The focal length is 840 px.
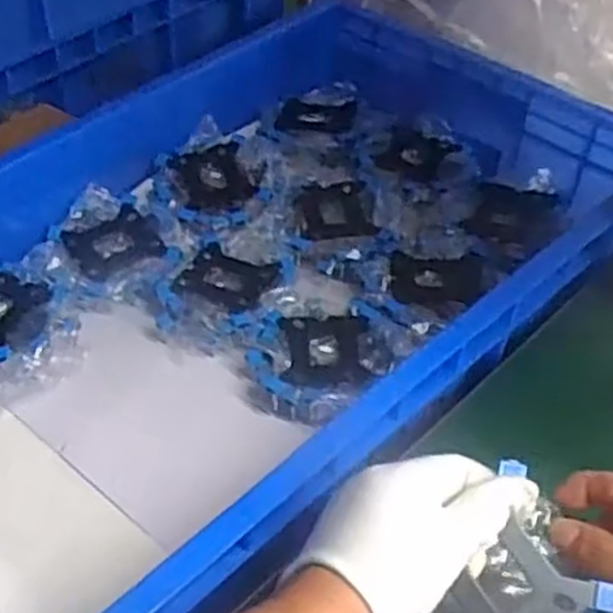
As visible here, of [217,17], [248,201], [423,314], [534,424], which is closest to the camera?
[534,424]

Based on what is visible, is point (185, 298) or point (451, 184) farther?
point (451, 184)

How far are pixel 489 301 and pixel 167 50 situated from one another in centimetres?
78.1

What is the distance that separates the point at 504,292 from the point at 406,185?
22.3cm

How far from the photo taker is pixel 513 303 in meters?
0.605

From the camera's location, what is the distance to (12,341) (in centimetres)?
63.1

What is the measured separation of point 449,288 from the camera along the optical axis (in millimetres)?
703

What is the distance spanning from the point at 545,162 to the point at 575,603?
0.486 m

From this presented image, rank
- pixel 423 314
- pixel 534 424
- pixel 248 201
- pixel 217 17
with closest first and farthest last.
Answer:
pixel 534 424
pixel 423 314
pixel 248 201
pixel 217 17

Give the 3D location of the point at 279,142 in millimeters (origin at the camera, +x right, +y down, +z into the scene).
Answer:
(-27, -158, 832)

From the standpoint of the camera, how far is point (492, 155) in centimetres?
84.9

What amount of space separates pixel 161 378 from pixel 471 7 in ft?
1.590

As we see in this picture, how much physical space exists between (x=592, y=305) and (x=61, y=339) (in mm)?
413

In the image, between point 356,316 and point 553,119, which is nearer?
point 356,316

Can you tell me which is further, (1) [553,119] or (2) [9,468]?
(1) [553,119]

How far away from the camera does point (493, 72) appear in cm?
80.5

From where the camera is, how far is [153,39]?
1.179m

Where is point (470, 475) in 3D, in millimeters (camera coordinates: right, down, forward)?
(85, 89, 442)

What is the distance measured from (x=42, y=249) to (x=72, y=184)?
0.092m

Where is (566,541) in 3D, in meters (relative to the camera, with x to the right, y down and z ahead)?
(0.144, 0.131, 0.472)

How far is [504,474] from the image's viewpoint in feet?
1.462

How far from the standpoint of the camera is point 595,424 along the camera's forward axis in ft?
1.902

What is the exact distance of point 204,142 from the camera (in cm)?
80.3
